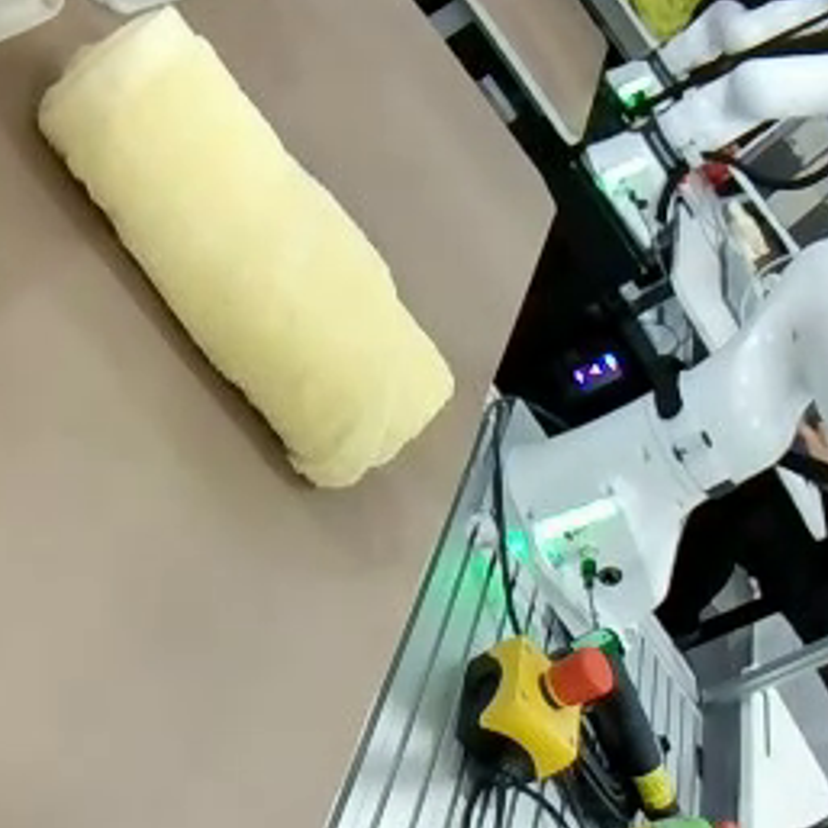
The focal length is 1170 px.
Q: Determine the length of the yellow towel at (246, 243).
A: 21 cm
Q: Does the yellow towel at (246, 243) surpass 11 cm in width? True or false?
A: False
